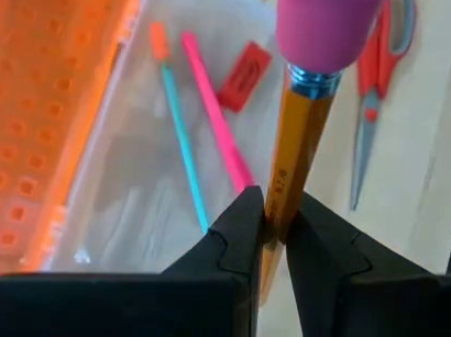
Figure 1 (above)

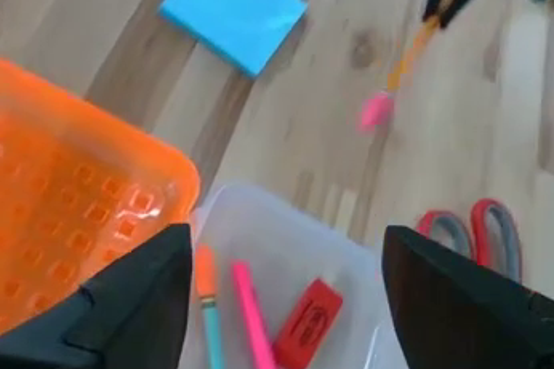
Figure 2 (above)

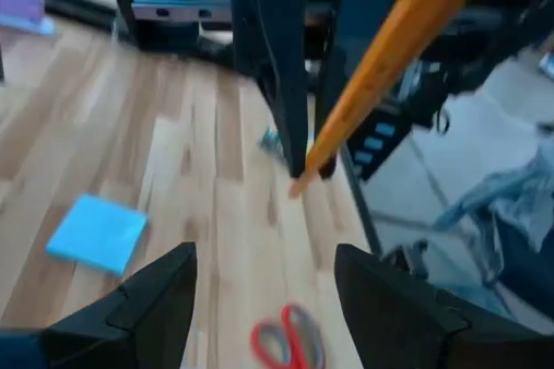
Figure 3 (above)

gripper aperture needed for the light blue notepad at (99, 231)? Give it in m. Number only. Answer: 0.080
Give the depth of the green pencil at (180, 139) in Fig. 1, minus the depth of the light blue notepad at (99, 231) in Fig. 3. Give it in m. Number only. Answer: -0.113
